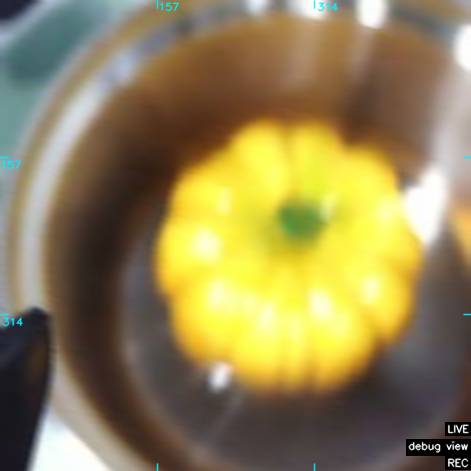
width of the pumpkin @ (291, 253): 7.7 centimeters.
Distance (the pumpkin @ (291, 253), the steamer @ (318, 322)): 2.0 centimeters.
